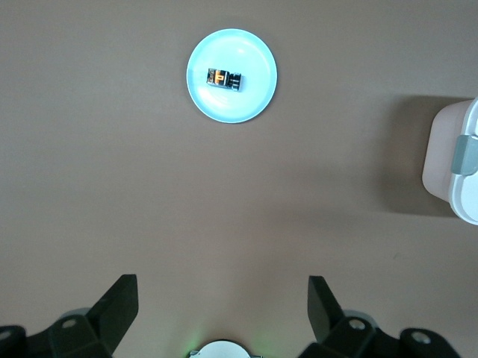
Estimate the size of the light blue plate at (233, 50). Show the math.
Physical size ≈ 18.5 cm
Opposite edges: (231, 29), (231, 122)
Size in the image = 122 − 29 = 93 px
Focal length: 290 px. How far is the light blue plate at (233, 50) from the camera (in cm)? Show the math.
Distance = focal length × physical size ÷ size in the image = 290 × 18.5 ÷ 93 = 57.7 cm
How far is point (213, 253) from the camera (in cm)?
68.2
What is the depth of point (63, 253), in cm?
69.7
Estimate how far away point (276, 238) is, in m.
0.67
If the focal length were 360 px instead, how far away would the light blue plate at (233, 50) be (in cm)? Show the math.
Distance = focal length × physical size ÷ size in the image = 360 × 18.5 ÷ 93 = 71.6 cm
